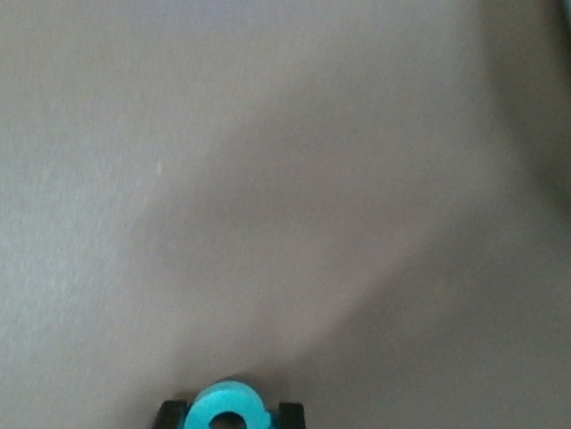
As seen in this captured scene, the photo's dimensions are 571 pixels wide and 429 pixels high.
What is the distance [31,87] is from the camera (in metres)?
0.155

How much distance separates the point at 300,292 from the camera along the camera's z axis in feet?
0.528

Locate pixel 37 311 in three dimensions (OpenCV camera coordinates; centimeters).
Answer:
(-7.6, 3.0, 15.7)

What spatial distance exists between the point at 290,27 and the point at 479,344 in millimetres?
113

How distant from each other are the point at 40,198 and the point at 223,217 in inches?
2.19

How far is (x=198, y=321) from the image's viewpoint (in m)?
0.160

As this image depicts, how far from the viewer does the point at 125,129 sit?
0.157 meters

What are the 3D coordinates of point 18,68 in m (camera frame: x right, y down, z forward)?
(-0.079, -0.043, 0.155)

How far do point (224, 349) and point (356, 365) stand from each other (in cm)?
4.1

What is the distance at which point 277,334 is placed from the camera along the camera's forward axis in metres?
0.161

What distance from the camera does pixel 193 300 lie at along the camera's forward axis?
0.159 metres

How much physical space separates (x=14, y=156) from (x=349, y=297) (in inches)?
4.33

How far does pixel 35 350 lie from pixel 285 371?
0.255ft

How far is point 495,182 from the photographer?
162mm

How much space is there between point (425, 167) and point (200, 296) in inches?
3.11

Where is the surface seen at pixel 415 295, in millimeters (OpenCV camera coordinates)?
(40, 25, 163)

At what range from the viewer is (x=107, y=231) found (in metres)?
0.158

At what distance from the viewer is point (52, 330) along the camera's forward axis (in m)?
0.157
